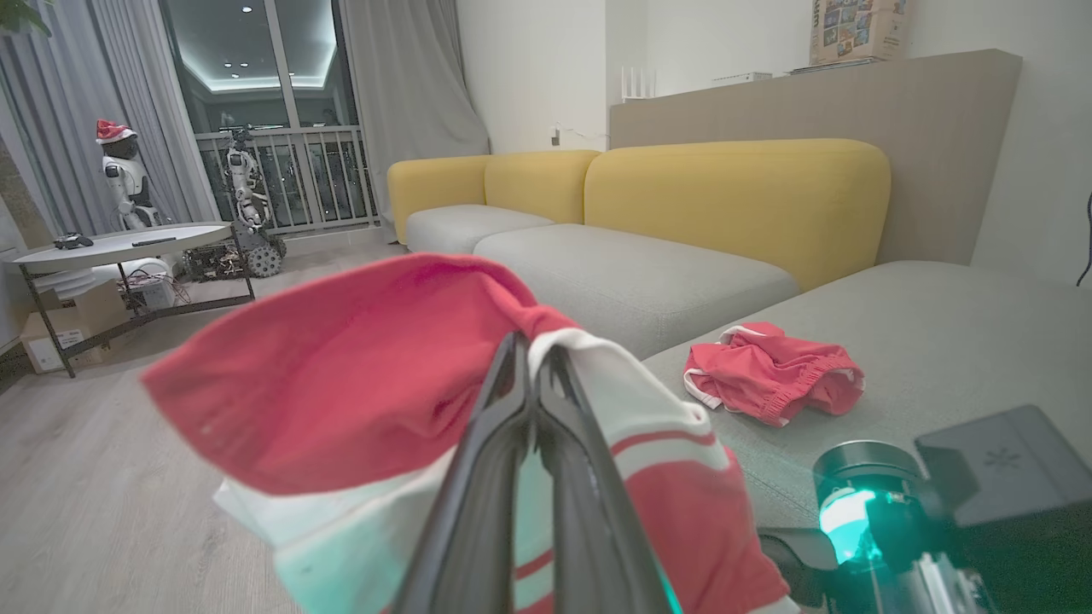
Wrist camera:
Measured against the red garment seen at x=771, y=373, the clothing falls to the left in the image.
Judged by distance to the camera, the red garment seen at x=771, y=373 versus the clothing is farther.
